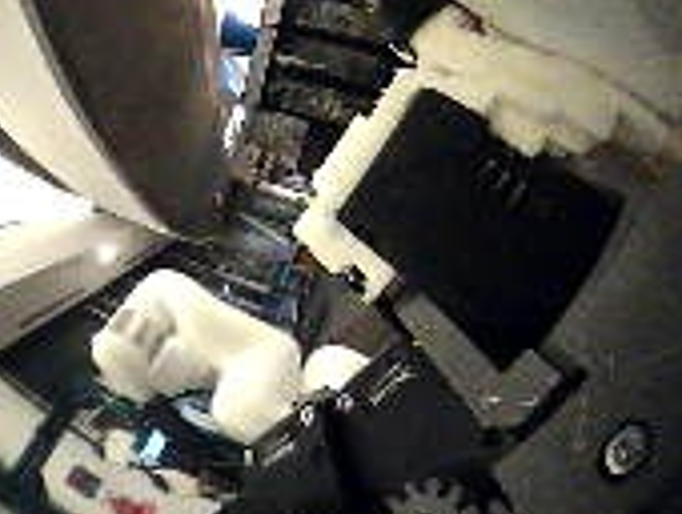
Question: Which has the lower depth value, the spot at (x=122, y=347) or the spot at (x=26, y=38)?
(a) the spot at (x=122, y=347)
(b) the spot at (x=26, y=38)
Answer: (a) the spot at (x=122, y=347)

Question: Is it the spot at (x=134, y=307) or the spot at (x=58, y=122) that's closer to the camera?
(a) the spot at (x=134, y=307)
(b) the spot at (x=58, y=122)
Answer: (a) the spot at (x=134, y=307)

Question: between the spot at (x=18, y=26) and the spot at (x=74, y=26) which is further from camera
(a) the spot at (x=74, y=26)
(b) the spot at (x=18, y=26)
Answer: (a) the spot at (x=74, y=26)

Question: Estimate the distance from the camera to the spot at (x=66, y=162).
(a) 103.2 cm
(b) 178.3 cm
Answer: (b) 178.3 cm

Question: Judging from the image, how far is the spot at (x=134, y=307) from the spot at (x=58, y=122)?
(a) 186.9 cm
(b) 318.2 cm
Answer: (a) 186.9 cm

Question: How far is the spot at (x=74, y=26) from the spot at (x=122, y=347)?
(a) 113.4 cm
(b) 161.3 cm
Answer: (b) 161.3 cm

